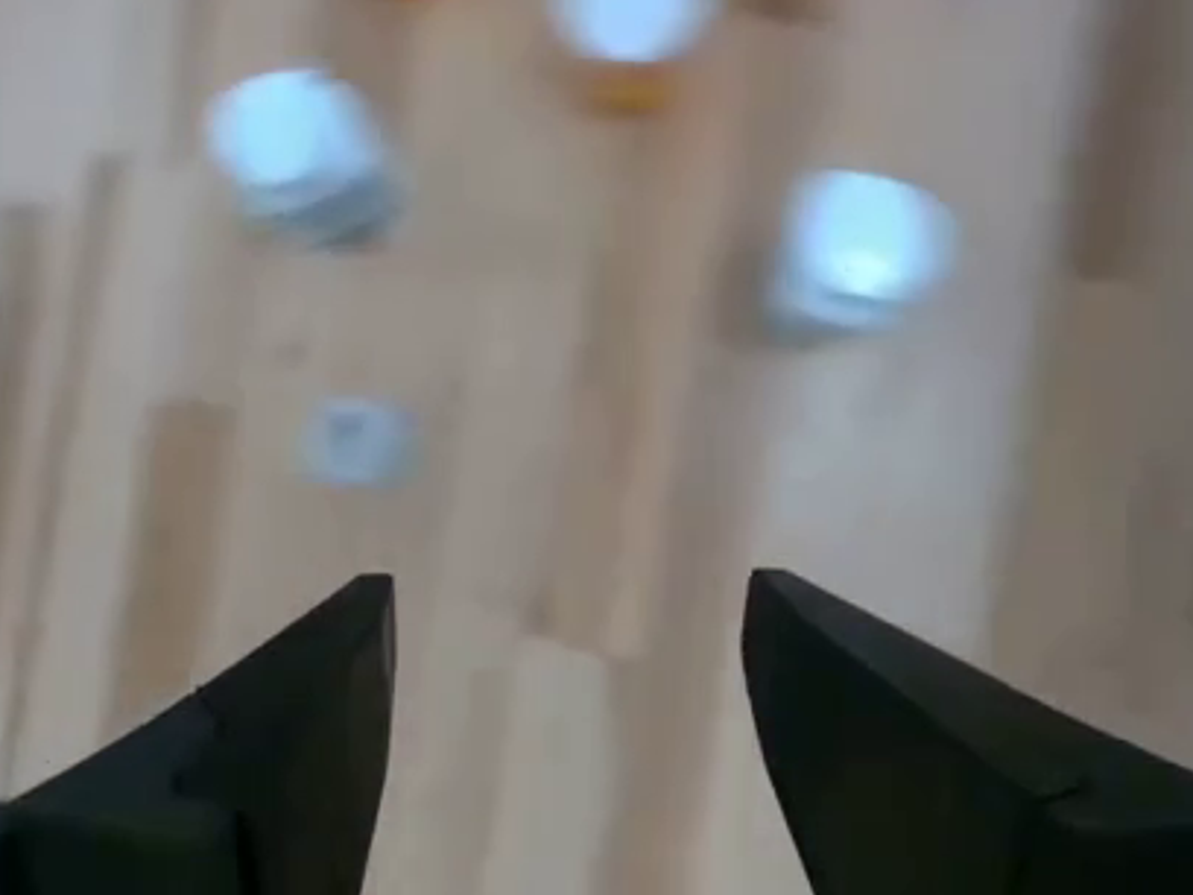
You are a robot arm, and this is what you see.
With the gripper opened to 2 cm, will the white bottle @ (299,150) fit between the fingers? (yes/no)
No.
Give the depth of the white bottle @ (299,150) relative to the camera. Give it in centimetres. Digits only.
31.6
